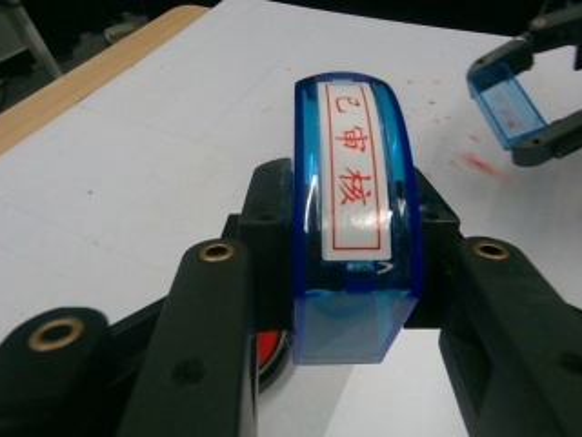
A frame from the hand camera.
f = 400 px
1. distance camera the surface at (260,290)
roughly 0.08 m
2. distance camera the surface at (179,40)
roughly 0.47 m
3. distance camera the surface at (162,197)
roughly 0.30 m
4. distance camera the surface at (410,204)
roughly 0.08 m
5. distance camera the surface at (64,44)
roughly 1.66 m
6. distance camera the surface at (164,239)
roughly 0.28 m
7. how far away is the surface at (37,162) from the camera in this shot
roughly 0.34 m
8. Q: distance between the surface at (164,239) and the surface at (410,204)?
roughly 0.23 m
